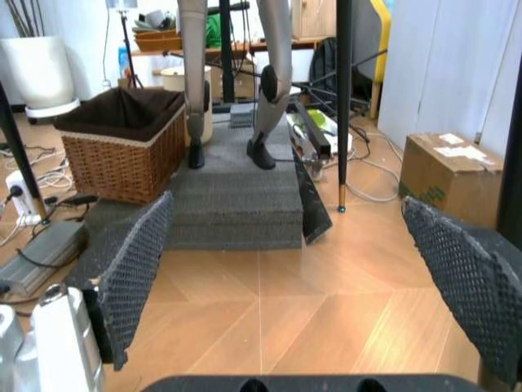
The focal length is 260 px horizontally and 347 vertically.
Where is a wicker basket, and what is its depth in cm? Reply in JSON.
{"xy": [120, 142], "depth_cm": 83.0}
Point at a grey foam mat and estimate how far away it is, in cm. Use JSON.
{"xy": [237, 197], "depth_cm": 92.5}
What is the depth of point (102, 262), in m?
0.08
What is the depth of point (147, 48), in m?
1.96
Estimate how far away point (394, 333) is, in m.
0.64
